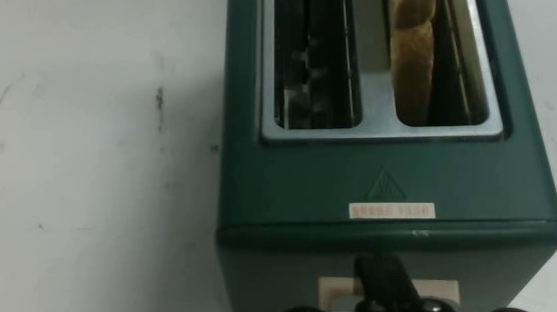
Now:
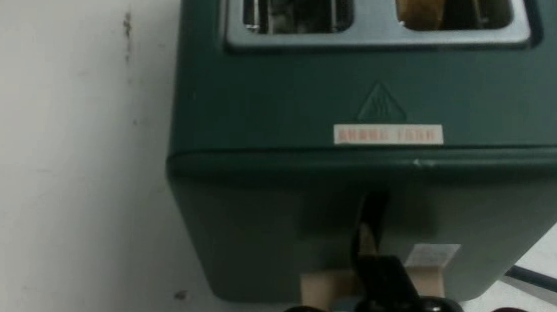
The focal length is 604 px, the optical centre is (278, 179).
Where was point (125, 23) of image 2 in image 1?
[158, 97]
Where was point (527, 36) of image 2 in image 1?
[500, 130]
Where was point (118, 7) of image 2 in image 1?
[151, 83]
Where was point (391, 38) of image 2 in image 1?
[392, 132]
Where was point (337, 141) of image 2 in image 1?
[351, 216]
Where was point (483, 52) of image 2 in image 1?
[465, 143]
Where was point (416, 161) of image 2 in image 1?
[414, 232]
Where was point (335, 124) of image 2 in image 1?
[349, 202]
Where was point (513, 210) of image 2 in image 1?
[495, 269]
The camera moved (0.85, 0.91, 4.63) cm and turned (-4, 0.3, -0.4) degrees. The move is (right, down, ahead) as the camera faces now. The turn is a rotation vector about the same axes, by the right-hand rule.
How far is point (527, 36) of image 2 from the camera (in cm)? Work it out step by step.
Same point in image 1: (500, 130)
Lens distortion: small
Without the rotation = (500, 130) rotated by (4, -0.3, 0.4) degrees = (499, 89)
Shift in y = 89 - 36 = 53 px
Pixels from centre = 89 - 179 = -90 px
Depth = (focal length × move down - pixels from centre × move ahead) / shift = (604 × 0.91 - (-90) × 4.63) / 53 = (549.64 - (-416.7)) / 53 = 966.34 / 53 = 18.2 cm
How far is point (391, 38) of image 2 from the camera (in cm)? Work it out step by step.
Same point in image 1: (392, 132)
Lens distortion: small
Without the rotation = (392, 132) rotated by (4, -0.3, 0.4) degrees = (390, 90)
Shift in y = 90 - 38 = 52 px
Pixels from centre = 90 - 179 = -89 px
Depth = (focal length × move down - pixels from centre × move ahead) / shift = (604 × 0.91 - (-89) × 4.63) / 52 = (549.64 - (-412.07)) / 52 = 961.71 / 52 = 18.5 cm
